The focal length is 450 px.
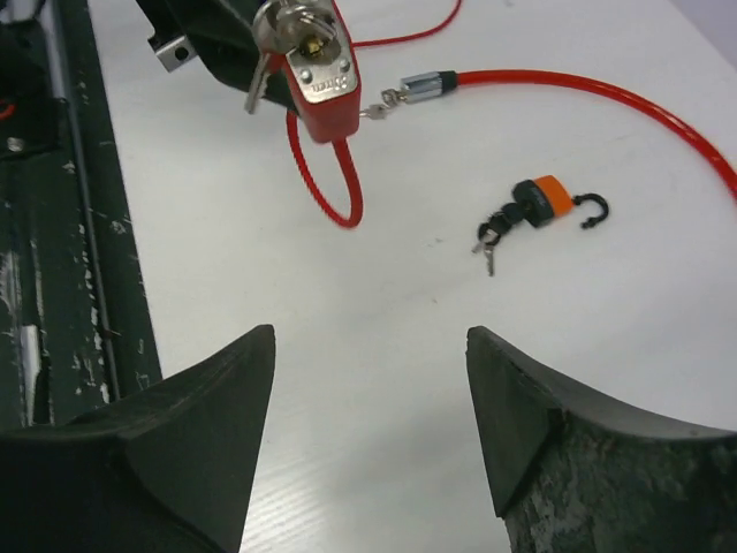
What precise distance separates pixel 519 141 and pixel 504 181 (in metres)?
0.057

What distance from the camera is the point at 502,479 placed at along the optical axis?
0.361ft

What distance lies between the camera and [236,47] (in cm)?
18.3

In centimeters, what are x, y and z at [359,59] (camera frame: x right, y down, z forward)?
(-1.5, -25.6, 51.6)

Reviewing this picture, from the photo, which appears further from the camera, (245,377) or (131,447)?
(245,377)

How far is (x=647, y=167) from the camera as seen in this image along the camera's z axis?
1.526 feet

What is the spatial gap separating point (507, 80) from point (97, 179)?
0.450 metres

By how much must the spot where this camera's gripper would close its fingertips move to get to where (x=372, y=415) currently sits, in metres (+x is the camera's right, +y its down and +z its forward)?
(0.001, 0.088, 0.209)

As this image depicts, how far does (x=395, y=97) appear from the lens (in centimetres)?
48.3

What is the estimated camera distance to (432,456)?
1.139 ft

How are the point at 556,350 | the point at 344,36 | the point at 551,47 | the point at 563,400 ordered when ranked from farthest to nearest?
the point at 551,47 > the point at 556,350 > the point at 344,36 > the point at 563,400

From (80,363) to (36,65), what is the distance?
336 millimetres

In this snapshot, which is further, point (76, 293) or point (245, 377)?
point (76, 293)

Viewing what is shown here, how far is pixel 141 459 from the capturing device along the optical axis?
6.5 centimetres

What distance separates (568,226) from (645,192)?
9.6cm

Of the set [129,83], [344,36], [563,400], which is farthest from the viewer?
[129,83]

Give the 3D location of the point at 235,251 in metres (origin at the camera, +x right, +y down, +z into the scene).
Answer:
(-0.126, -0.028, 0.414)

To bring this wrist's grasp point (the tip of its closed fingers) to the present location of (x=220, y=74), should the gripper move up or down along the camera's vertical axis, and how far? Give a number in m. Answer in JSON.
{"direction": "up", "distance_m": 0.111}

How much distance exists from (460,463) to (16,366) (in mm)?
364

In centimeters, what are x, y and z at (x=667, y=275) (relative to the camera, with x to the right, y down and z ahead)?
(27.4, -0.5, 41.6)

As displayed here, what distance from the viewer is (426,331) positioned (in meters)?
0.388

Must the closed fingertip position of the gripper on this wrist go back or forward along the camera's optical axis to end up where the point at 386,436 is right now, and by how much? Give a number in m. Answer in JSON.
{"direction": "forward", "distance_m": 0.203}

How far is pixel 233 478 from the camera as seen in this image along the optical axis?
0.107 meters

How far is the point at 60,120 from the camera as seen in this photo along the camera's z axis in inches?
18.27

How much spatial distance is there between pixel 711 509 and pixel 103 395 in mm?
406

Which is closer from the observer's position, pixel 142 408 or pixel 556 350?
pixel 142 408

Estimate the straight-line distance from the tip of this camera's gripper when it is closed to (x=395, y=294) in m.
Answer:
0.252
